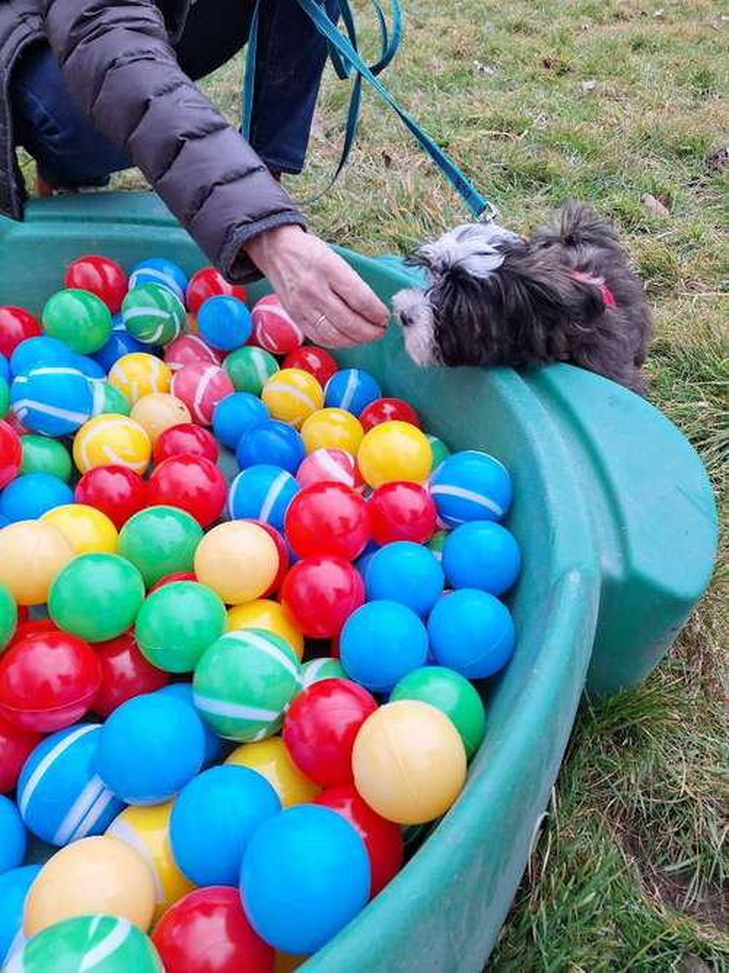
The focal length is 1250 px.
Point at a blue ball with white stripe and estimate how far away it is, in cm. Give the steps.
Position in the image: (66, 788)
Endpoints: (61, 846), (69, 727)
Size in pixels = √((69 - 61)² + (846 - 727)²) = 119 px
True size ≈ 7.1 cm
Depth = focal length × true size / size in pixels = 1250 × 7.1 / 119 = 74.6 cm
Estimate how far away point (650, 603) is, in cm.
79.8
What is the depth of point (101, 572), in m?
0.803
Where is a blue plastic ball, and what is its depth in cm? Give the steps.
Position in the image: (303, 878)
Endpoints: (282, 950), (325, 808)
Size in pixels = √((325 - 282)² + (950 - 808)²) = 148 px
True size ≈ 7.5 cm
Depth = focal length × true size / size in pixels = 1250 × 7.5 / 148 = 63.3 cm
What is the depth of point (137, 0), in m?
0.877
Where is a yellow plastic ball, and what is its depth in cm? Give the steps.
Position in the image: (91, 886)
Endpoints: (25, 899), (150, 874)
Size in pixels = √((150 - 25)² + (899 - 874)²) = 127 px
True size ≈ 6.7 cm
Depth = focal length × true size / size in pixels = 1250 × 6.7 / 127 = 65.9 cm
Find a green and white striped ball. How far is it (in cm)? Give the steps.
Position in the image: (245, 683)
Endpoints: (219, 734), (273, 633)
Size in pixels = √((273 - 219)² + (734 - 633)²) = 115 px
True size ≈ 6.9 cm
Depth = focal length × true size / size in pixels = 1250 × 6.9 / 115 = 75.0 cm
